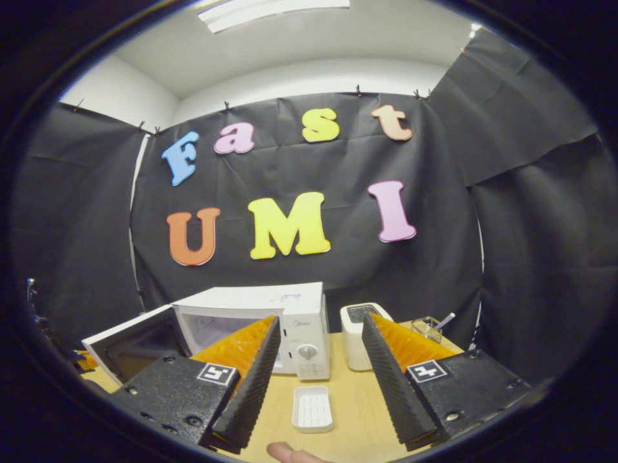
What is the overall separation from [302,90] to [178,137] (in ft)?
2.947

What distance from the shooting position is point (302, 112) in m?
1.005

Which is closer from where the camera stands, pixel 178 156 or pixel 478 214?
pixel 478 214

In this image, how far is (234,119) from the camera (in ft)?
3.302

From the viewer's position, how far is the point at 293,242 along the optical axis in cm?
90.8

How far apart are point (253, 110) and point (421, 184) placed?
1.059 metres

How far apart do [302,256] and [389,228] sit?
0.407 m

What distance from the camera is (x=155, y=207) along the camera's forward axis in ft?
2.838

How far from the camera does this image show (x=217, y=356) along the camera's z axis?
8.5 cm

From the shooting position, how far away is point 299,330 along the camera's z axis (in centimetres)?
40.4

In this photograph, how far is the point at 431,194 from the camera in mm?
869

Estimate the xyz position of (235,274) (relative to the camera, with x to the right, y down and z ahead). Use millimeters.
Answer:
(-341, 226, 894)

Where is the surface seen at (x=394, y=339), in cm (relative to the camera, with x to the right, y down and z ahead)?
(5.2, 7.5, 10.3)

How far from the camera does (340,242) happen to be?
2.899ft

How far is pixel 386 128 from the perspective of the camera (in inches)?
36.91

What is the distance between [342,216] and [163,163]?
3.456ft

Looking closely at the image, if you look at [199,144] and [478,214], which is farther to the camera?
[199,144]

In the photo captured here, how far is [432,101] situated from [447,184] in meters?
0.672

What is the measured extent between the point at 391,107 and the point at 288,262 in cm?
115.8

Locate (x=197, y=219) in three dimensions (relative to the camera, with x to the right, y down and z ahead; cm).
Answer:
(-54.7, -6.9, 91.5)
